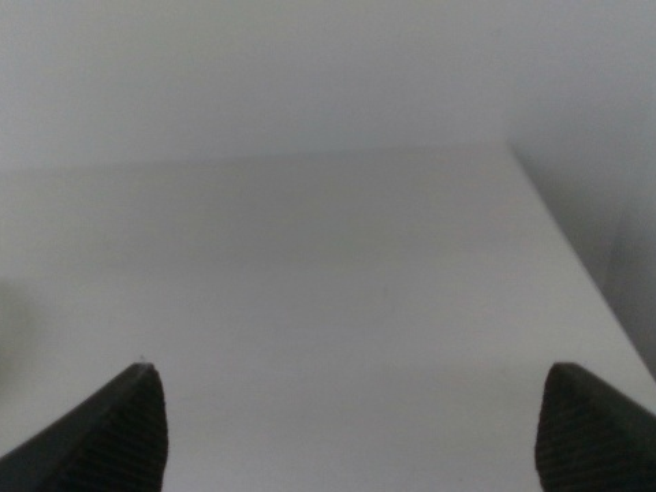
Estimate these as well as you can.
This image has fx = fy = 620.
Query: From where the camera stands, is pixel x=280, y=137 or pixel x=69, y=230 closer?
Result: pixel x=69, y=230
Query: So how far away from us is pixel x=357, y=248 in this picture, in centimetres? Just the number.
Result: 51.4
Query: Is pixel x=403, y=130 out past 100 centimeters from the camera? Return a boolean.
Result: False
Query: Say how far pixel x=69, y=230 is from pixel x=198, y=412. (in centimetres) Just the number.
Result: 27.2
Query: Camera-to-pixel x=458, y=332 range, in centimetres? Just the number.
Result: 42.0
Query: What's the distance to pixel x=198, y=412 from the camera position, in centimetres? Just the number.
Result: 36.1
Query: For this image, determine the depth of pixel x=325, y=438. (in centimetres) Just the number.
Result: 34.4
